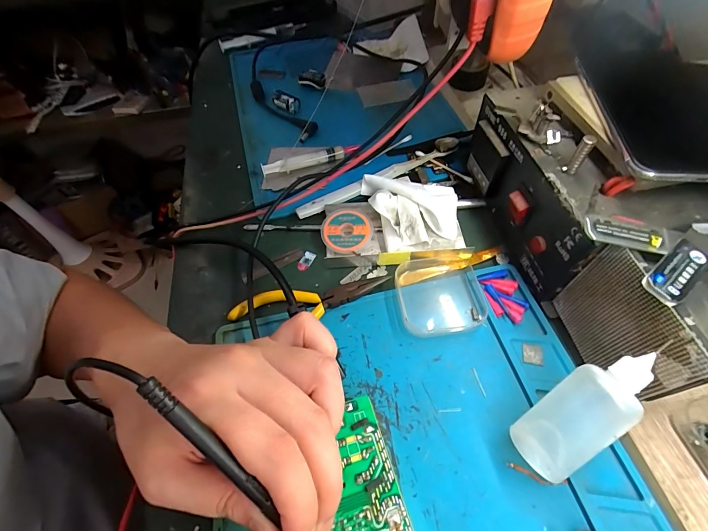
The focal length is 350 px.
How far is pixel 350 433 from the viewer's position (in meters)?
0.205

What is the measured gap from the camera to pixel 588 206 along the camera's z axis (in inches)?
8.56

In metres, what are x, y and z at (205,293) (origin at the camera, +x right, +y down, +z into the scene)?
(-0.125, 0.024, 0.292)

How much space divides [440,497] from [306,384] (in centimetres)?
11.5

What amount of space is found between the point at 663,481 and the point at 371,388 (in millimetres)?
183

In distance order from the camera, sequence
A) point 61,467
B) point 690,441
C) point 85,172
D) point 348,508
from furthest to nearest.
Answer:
point 85,172, point 61,467, point 690,441, point 348,508

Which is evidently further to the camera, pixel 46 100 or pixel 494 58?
pixel 46 100

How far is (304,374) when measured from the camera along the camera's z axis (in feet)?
0.554

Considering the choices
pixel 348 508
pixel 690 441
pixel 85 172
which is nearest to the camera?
pixel 348 508

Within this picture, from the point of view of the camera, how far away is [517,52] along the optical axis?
0.735 feet

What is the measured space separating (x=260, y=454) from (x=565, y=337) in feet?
0.756

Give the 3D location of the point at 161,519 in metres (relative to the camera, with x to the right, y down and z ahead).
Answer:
(-0.113, 0.149, 0.204)

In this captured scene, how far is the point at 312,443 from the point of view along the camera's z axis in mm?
153

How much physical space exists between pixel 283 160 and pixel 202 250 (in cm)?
12.3

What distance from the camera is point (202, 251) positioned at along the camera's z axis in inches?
12.62

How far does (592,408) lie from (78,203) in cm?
156.1

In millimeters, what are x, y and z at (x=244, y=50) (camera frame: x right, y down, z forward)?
(-167, -328, 529)

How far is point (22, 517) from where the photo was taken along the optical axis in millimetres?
226

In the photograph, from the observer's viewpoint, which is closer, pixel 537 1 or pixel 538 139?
pixel 537 1

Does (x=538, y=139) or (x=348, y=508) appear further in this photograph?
(x=538, y=139)

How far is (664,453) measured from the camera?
218 millimetres

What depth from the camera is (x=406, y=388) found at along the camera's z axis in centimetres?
24.1

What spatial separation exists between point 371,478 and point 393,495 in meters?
0.014
